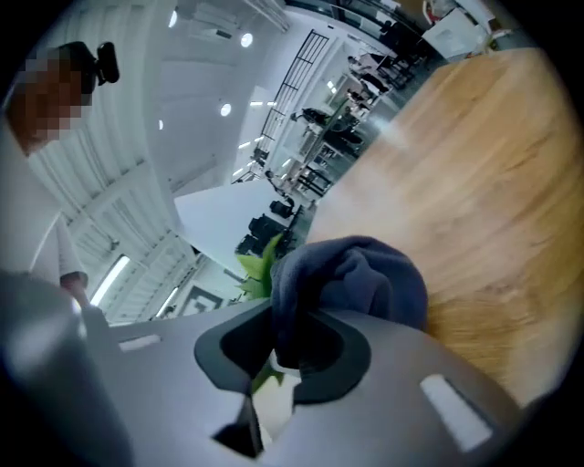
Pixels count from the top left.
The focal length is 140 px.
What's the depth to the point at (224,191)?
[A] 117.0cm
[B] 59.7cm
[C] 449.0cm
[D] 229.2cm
C

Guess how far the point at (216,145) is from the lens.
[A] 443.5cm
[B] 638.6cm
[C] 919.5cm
B

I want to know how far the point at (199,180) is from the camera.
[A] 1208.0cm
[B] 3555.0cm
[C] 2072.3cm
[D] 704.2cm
D

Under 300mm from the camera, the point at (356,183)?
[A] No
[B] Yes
A

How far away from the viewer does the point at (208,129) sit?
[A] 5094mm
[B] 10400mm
A

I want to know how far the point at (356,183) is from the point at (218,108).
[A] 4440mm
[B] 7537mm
B

